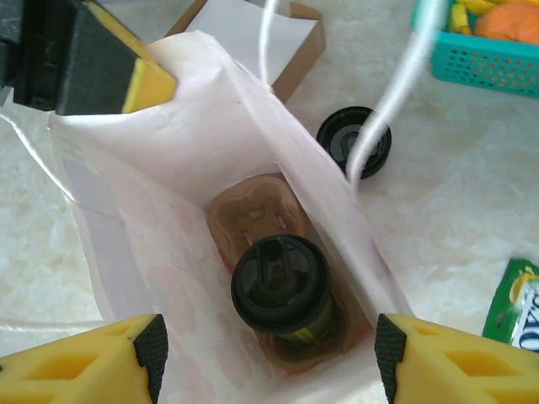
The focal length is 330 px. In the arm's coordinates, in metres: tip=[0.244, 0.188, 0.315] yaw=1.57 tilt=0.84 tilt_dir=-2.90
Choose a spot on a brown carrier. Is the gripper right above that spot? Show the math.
Brown carrier: pixel (253, 215)
Going straight down, the gripper lands at: (336, 329)
Offset right in the picture ≈ -0.095 m
Offset up in the picture ≈ 0.137 m
Picture right, in the arm's axes = (cos(yaw), sin(yaw)) = (cos(1.57), sin(1.57)) = (0.001, 1.000)
Picture up, in the arm's axes = (-sin(yaw), cos(yaw)) = (-1.000, 0.001)
Move = offset right × picture right + offset up × picture up = -0.095 × (0.001, 1.000) + 0.137 × (-1.000, 0.001) = (-0.137, -0.095) m
Target = tip + move = (0.244, 0.188) + (-0.137, -0.095) = (0.107, 0.093) m
Length of the move = √((-0.137)² + (-0.095)²) = 0.167 m
Lined up (within 0.02 m)? 0.167 ≥ 0.02, so no
